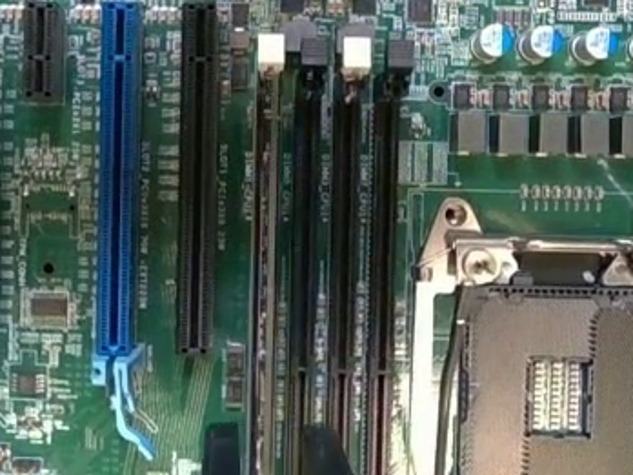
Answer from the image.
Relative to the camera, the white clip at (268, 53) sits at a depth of 17 cm.
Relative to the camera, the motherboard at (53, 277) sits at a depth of 19 cm.
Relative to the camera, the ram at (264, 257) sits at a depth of 19 cm.
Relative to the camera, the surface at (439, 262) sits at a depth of 20 cm.
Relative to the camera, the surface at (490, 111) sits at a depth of 19 cm.
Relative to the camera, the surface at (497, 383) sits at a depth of 20 cm.
